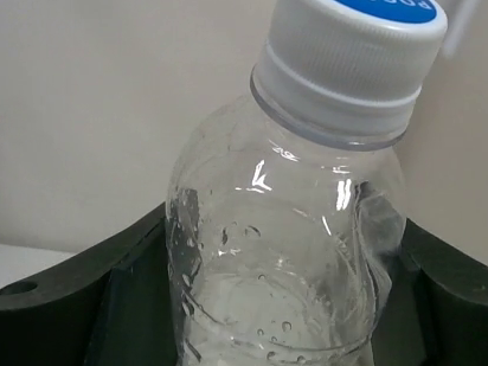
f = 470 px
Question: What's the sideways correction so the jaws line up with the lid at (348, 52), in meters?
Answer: right 0.016 meters

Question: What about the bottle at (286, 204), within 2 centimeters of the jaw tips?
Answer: no

